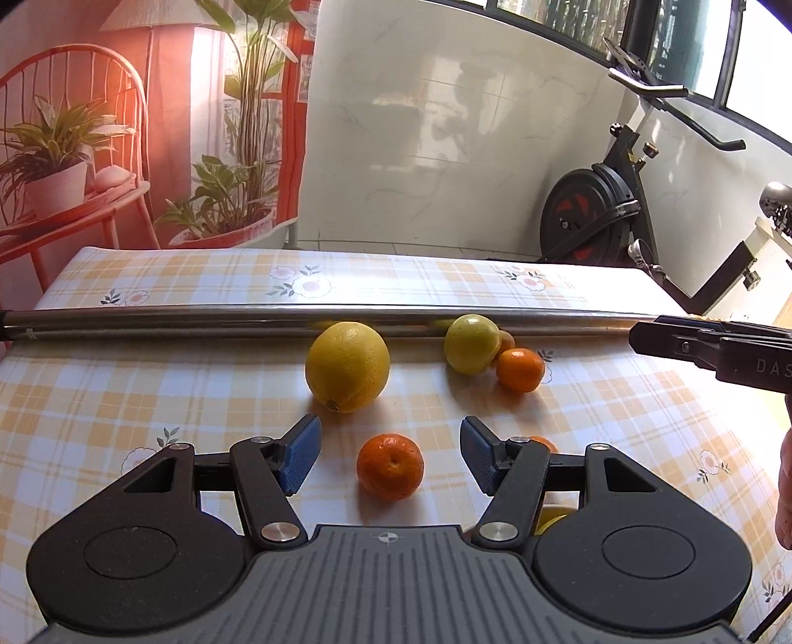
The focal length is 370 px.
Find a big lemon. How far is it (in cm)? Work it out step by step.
Pixel: (347, 363)
Endpoints: (316, 397), (379, 334)
Span in pixels = √((379 - 316)² + (397 - 334)²) = 89 px
True span ≈ 5.8 cm
Depth = focal length × true span / span in pixels = 370 × 5.8 / 89 = 24.1 cm
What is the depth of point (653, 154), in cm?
82.6
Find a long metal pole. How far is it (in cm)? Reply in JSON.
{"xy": [191, 320], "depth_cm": 26.5}
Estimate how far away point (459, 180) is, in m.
1.36
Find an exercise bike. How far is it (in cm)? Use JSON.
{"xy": [595, 213], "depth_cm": 109.2}
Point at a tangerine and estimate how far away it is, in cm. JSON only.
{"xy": [389, 459], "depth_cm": 19.7}
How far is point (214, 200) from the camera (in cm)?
82.6
